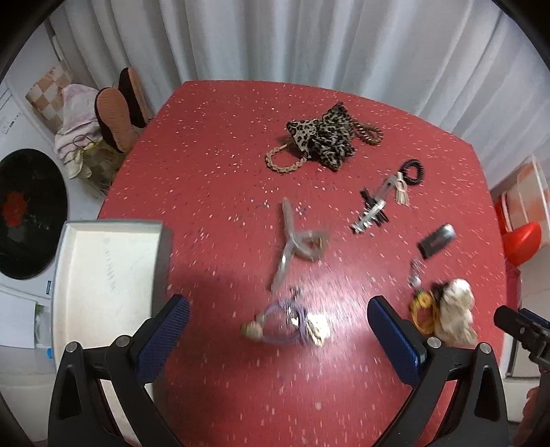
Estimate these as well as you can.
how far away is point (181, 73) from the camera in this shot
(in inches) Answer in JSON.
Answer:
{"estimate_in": 19.4}
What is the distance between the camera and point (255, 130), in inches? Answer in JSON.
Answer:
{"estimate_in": 12.1}
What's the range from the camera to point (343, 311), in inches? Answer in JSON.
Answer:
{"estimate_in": 8.6}
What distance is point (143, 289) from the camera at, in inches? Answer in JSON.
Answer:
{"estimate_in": 8.5}
